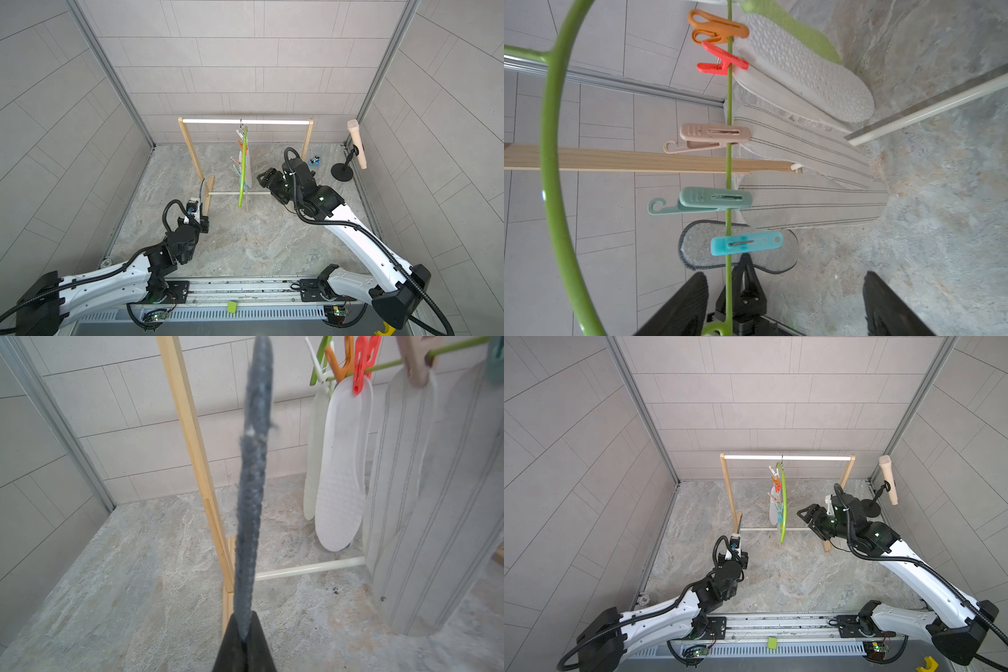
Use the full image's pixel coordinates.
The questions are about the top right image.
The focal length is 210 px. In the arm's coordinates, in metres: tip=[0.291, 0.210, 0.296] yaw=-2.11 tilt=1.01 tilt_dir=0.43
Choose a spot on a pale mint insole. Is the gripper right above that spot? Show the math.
Pale mint insole: pixel (792, 25)
Spot straight below the gripper: (957, 211)
Offset right in the image ≈ -0.110 m
Offset up in the image ≈ 0.213 m
Image right, in the arm's axes = (cos(yaw), sin(yaw)) = (cos(-2.11), sin(-2.11)) = (-0.513, -0.858)
Image up, in the arm's axes = (-sin(yaw), cos(yaw)) = (0.858, -0.513)
Move = offset right × image right + offset up × image up = -0.110 × (-0.513, -0.858) + 0.213 × (0.858, -0.513) = (0.239, -0.015) m
Target = tip + move = (0.291, 0.210) + (0.239, -0.015) = (0.530, 0.195) m
Length of the move = √(0.239² + (-0.015)²) = 0.239 m
Lined up (within 0.02 m)? 0.239 ≥ 0.02, so no
